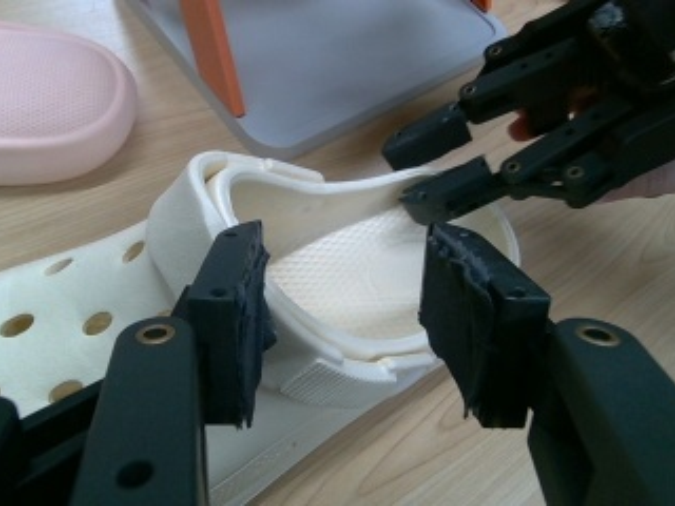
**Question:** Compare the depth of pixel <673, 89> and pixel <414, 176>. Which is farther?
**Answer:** pixel <414, 176>

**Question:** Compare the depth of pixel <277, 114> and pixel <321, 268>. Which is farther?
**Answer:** pixel <277, 114>

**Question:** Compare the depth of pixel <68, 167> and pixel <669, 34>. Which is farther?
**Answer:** pixel <68, 167>

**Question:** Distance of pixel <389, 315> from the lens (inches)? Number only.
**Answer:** 8.0

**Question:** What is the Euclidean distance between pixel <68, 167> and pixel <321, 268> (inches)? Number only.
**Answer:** 5.2

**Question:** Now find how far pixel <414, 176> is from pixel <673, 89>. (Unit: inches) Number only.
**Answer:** 3.8

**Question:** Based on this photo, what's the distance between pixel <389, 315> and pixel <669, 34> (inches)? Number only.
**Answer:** 5.7

